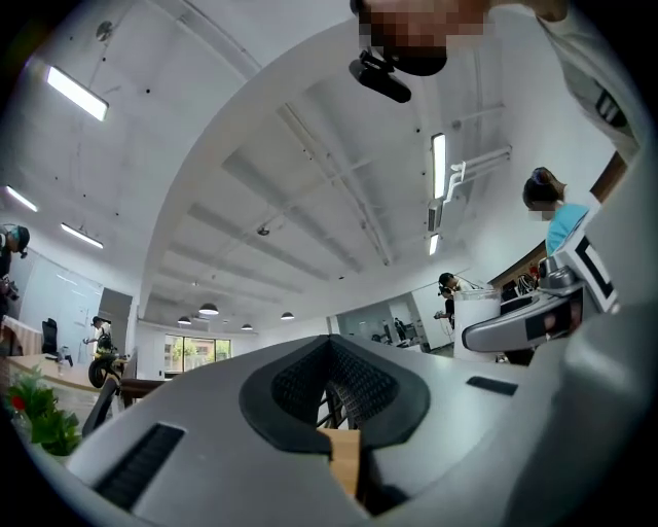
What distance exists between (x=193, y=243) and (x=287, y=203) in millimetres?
2762

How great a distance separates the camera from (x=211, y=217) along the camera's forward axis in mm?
2822

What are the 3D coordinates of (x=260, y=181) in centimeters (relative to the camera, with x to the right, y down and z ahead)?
(-116.7, -138.9, 237.5)

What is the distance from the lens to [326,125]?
162.0 cm

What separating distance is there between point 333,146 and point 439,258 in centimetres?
511.2

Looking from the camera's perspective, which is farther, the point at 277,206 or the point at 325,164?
the point at 277,206

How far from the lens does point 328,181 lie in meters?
2.27

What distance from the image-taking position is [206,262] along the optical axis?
3858 millimetres

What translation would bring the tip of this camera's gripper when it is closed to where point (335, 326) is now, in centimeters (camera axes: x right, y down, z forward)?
(29.8, 276.4, 640.4)

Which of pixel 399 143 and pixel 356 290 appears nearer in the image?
pixel 399 143

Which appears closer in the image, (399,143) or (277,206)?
(399,143)

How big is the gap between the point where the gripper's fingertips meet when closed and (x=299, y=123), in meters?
2.29

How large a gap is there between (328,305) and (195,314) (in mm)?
6061

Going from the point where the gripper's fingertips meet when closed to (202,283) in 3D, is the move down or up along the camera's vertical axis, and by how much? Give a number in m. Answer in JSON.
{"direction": "down", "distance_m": 0.720}

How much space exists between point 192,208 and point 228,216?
0.78 metres

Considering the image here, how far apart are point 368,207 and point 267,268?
3.77 meters

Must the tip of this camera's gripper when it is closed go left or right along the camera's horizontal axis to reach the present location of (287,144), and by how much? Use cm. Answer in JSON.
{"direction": "left", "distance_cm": 61.0}

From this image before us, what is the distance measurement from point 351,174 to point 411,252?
168.16 inches

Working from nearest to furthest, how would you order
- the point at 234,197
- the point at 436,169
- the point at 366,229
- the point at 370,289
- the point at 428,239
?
the point at 436,169 → the point at 234,197 → the point at 366,229 → the point at 428,239 → the point at 370,289

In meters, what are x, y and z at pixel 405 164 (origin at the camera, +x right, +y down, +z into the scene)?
(1.330, -1.704, 2.274)

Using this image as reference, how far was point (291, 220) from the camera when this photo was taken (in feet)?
10.25

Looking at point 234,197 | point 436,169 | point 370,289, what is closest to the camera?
point 436,169

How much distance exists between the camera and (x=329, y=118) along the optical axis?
1.59 metres

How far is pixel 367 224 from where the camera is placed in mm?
3410

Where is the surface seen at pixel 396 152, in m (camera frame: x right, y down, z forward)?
(1.090, -1.769, 2.091)

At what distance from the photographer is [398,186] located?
2.73 m

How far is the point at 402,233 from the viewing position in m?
4.17
